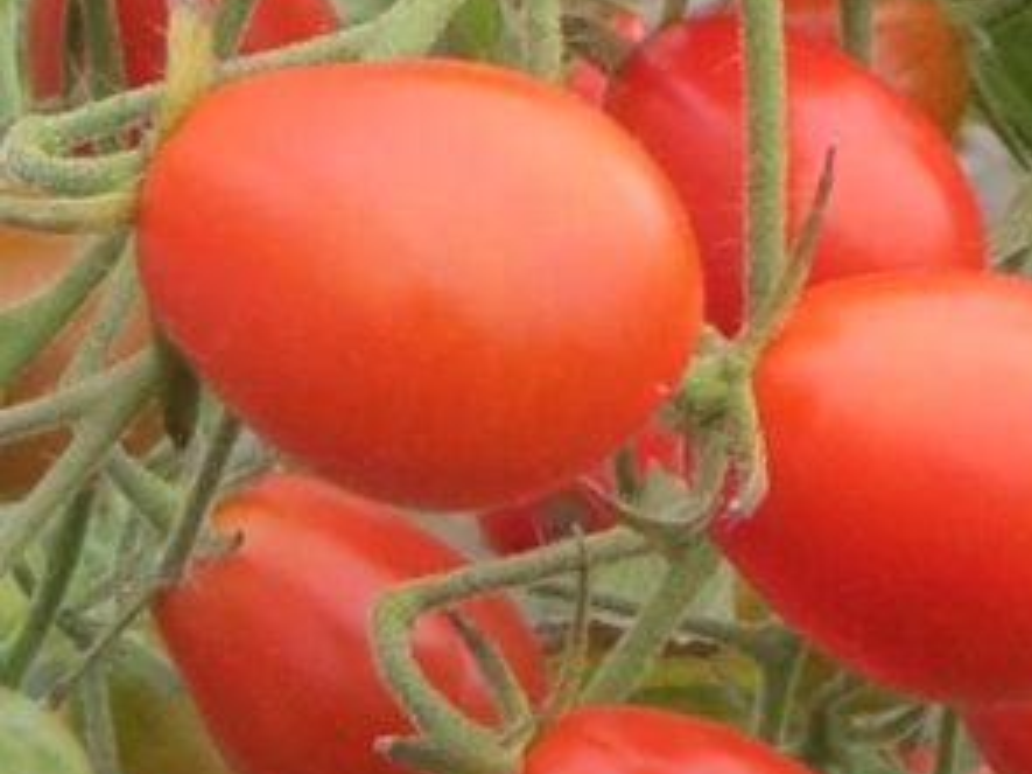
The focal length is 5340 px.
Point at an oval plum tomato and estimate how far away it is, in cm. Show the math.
Position in the image: (418, 271)
Edge pixels: (138, 201), (690, 341)
Size in the image = √((690 − 138)² + (341 − 201)²) = 569 px
Actual size ≈ 4.0 cm
Depth = focal length × actual size ÷ size in the image = 5340 × 4.0 ÷ 569 = 37.5 cm
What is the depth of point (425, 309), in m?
0.37
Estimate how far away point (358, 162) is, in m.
0.37
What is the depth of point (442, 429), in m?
0.38
